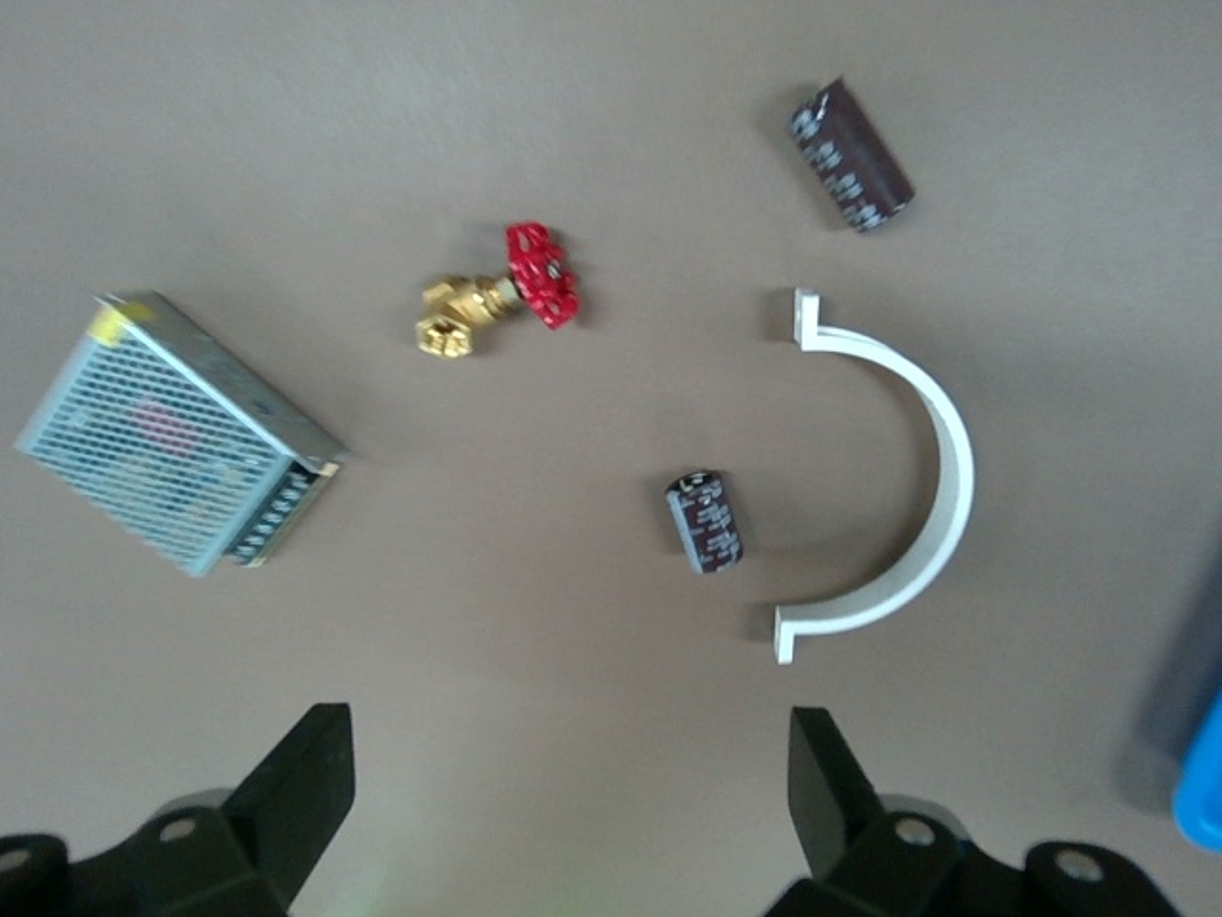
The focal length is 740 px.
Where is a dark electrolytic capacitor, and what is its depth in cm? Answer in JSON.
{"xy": [833, 132], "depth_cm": 31.8}
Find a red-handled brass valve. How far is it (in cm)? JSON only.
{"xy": [461, 304], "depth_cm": 34.8}
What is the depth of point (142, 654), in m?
0.460
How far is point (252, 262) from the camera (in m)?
0.376
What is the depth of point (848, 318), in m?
0.368
